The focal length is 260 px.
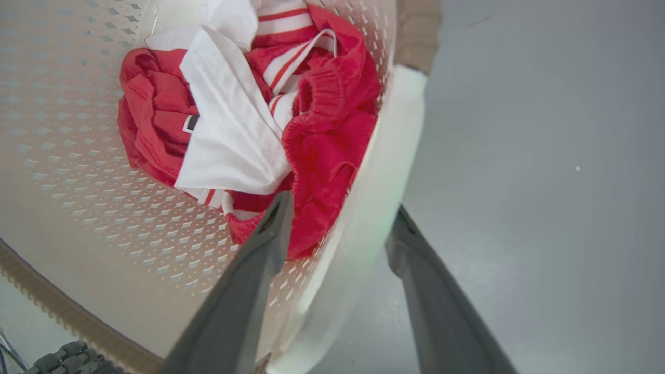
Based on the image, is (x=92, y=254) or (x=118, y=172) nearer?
(x=92, y=254)

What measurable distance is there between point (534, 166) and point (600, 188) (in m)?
0.054

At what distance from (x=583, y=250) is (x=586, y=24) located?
179 millimetres

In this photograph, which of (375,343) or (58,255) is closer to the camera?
(58,255)

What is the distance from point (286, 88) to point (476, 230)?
0.677 feet

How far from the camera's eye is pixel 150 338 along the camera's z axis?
5.41 inches

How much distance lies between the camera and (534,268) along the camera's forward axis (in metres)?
0.223

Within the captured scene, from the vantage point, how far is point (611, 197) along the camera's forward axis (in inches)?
7.70

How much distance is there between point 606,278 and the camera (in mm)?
208

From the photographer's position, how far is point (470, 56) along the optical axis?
19.9 centimetres

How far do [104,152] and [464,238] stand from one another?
1.219ft

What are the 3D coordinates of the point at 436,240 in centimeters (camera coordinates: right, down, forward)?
(10.1, 5.4, 24.3)

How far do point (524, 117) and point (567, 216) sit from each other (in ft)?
0.300

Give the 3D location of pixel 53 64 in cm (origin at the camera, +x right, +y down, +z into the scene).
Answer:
(-25.3, -11.0, 22.1)

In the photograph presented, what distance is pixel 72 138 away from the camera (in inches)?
9.62

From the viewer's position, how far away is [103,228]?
7.87 inches

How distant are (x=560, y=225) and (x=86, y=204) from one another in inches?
15.87

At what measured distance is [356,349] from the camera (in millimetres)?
291

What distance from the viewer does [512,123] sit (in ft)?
0.664

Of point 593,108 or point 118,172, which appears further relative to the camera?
point 118,172

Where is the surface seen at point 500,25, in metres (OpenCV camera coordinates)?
(0.129, -0.120, 0.189)
